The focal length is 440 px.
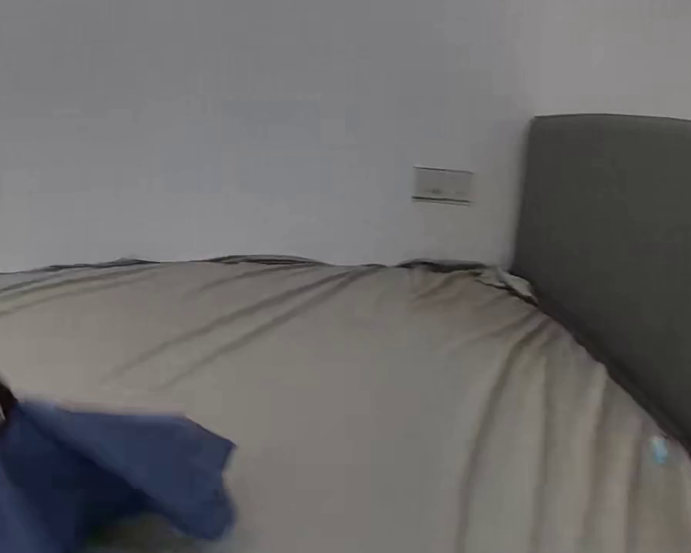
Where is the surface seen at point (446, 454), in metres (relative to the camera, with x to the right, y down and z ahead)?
(0.136, 0.220, 0.523)

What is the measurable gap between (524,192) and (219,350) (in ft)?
3.328

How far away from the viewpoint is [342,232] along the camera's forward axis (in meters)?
1.341

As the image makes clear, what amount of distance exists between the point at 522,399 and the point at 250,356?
46.5 centimetres

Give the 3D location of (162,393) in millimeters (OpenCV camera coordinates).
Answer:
(-279, 172, 609)

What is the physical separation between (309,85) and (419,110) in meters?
0.315

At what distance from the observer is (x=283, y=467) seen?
47.8 cm

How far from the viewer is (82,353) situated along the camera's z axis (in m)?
0.719

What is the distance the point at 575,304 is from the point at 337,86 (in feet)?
2.763

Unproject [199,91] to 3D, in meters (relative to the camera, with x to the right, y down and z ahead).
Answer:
(-0.392, -0.556, 1.177)

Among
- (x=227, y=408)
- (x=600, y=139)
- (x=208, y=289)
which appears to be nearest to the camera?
(x=227, y=408)

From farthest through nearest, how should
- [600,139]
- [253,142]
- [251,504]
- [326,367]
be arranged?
[253,142]
[600,139]
[326,367]
[251,504]

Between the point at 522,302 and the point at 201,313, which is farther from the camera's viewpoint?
the point at 522,302

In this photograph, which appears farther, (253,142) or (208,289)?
(253,142)

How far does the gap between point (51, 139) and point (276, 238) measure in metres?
0.798

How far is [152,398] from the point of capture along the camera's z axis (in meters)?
0.597

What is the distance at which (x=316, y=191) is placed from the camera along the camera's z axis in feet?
4.255

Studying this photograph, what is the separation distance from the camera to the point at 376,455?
0.512m

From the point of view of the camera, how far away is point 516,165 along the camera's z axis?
130.9 cm

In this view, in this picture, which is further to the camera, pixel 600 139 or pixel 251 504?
pixel 600 139

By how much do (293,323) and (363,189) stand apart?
1.859ft

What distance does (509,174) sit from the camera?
4.321 feet

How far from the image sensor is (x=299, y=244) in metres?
1.341
